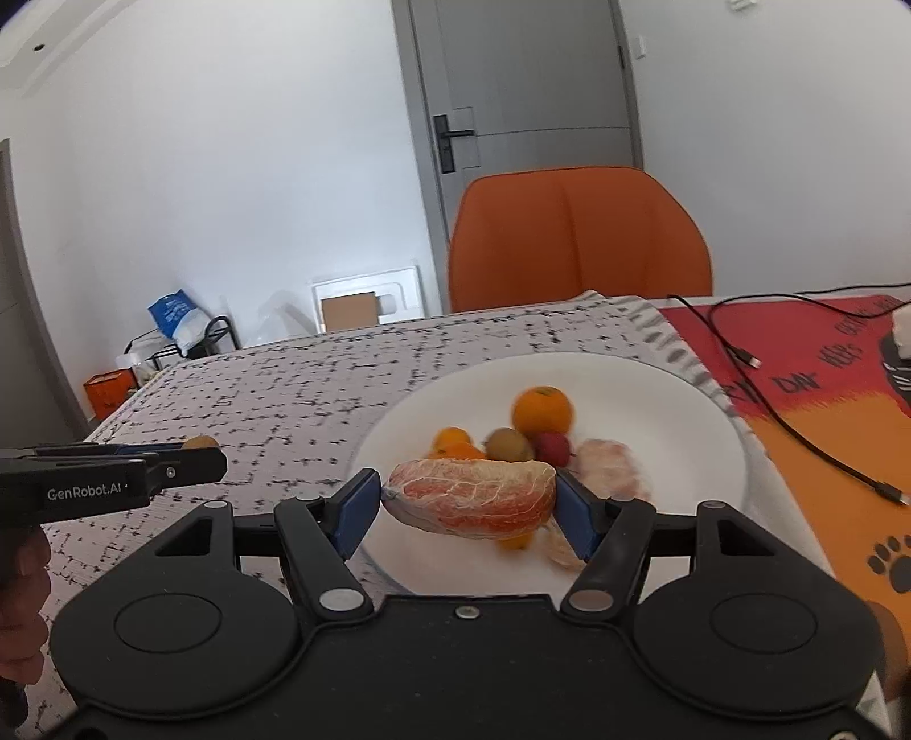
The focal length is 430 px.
**With respect to the camera, is the white plate at <688, 448> moved farther or closer when it's brought to the peeled pomelo segment at <476, 499>?**
Closer.

**Horizontally, relative to the white plate at <688, 448>, is the peeled pomelo segment at <476, 499> left or right in the picture?**
Left.

